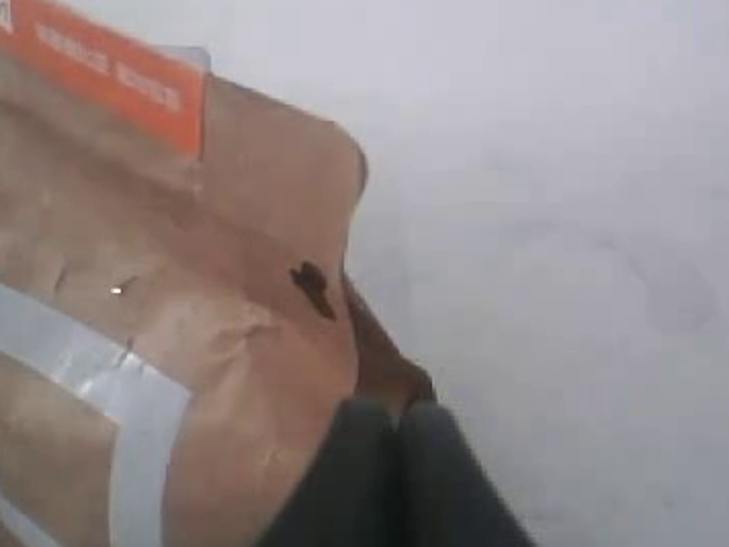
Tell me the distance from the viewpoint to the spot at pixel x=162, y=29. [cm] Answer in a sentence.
In camera coordinates, the spot at pixel x=162, y=29 has a depth of 56.5 centimeters.

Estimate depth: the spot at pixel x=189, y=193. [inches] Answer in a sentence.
Seen from the camera, the spot at pixel x=189, y=193 lies at a depth of 7.2 inches.

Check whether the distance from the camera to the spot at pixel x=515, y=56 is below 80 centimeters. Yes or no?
Yes

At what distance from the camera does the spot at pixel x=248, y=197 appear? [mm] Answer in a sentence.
The spot at pixel x=248, y=197 has a depth from the camera of 172 millimeters.

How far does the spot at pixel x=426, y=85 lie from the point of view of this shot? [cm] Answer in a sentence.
In this image, the depth of the spot at pixel x=426, y=85 is roughly 51.5 centimeters.

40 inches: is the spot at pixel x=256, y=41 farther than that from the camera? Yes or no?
No

